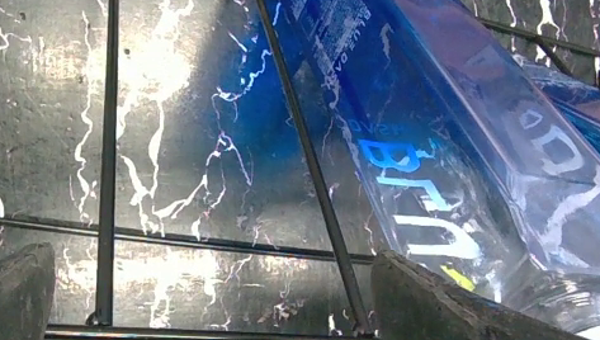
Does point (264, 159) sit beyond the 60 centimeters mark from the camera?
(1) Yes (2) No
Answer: (2) No
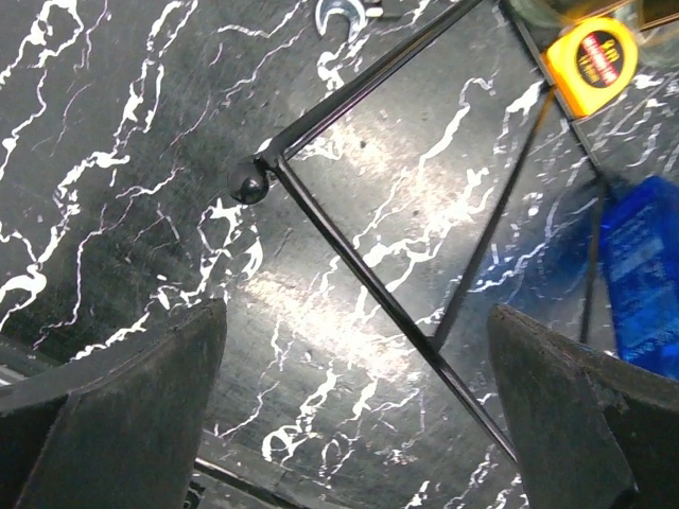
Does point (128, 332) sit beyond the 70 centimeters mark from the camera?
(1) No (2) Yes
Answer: (1) No
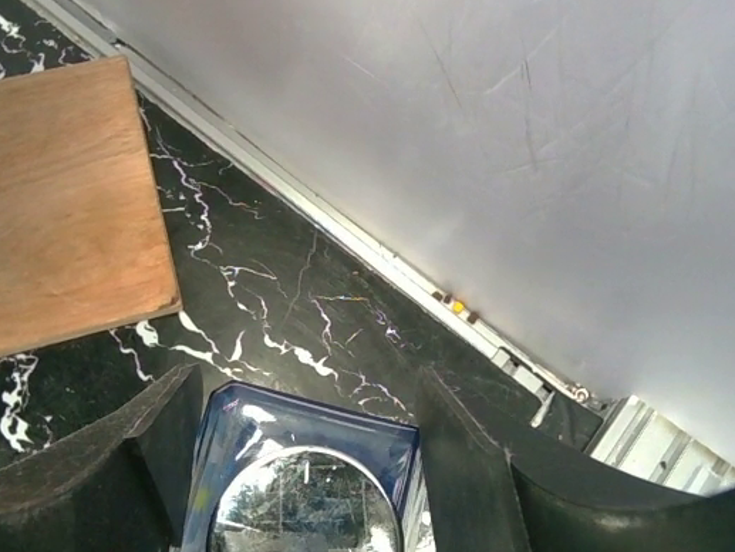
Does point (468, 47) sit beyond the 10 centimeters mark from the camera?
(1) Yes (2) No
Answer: (1) Yes
